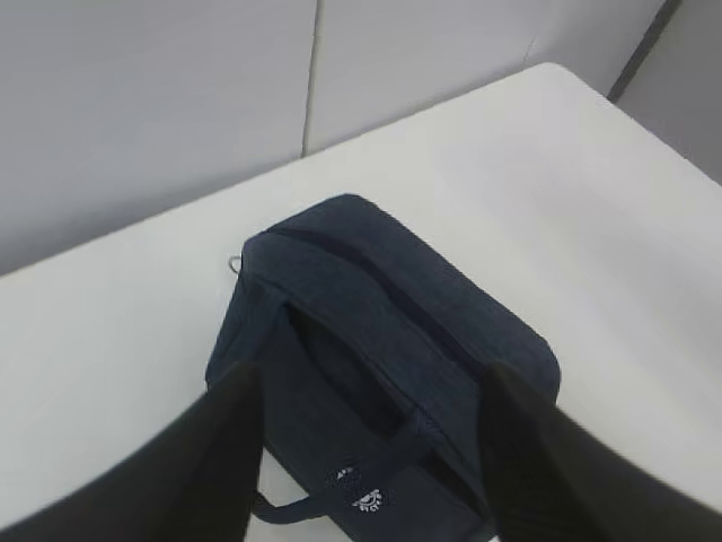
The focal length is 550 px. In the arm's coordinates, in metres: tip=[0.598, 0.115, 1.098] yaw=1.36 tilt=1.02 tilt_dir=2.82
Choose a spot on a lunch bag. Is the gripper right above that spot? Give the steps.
Lunch bag: pixel (384, 328)
Spot straight below the gripper: below the image
Offset right in the image ≈ 0.037 m
Offset up in the image ≈ 0.106 m
Image right, in the arm's axes = (cos(yaw), sin(yaw)) = (cos(1.36), sin(1.36)) = (0.209, 0.978)
Image up, in the arm's axes = (-sin(yaw), cos(yaw)) = (-0.978, 0.209)
Move = offset right · image right + offset up · image up = 0.037 · (0.209, 0.978) + 0.106 · (-0.978, 0.209) = (-0.096, 0.058) m
Goal = tip + move = (0.598, 0.115) + (-0.096, 0.058) = (0.502, 0.173) m
Length of the move = √((-0.096)² + 0.058²) = 0.112 m
Lined up (within 0.02 m)? 0.112 ≥ 0.02, so no
